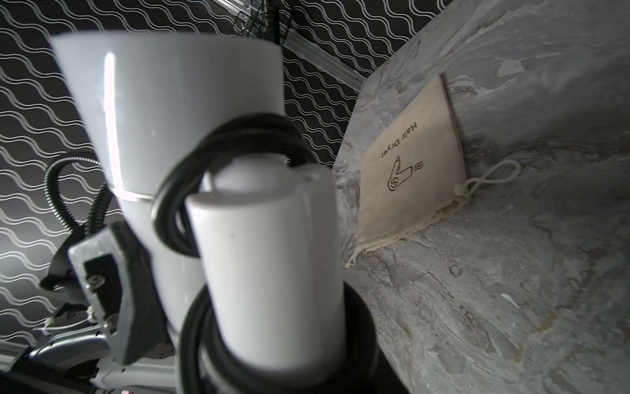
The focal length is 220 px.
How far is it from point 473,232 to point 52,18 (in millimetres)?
986

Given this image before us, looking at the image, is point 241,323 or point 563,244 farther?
point 563,244

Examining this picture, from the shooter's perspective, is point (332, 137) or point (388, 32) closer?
point (388, 32)

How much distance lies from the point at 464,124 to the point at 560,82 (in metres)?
0.090

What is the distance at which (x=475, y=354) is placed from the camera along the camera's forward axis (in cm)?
19.2

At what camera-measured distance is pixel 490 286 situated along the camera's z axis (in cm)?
20.0

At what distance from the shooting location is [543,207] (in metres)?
0.186

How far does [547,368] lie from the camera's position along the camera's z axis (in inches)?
6.04

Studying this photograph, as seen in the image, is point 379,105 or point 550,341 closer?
point 550,341

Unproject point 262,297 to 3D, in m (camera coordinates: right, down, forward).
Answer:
(-0.010, 0.023, 0.051)

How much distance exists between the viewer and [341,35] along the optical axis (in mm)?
664

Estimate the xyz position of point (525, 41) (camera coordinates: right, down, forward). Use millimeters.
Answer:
(258, -164, 256)

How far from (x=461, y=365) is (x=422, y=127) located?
0.306 m

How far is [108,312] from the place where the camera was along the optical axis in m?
0.115

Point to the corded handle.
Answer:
[269, 273]

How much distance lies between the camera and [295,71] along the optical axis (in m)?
0.748

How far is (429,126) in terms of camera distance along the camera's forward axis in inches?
13.90

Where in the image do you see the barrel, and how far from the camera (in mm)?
(171, 102), 57 mm

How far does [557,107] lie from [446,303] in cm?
20.3
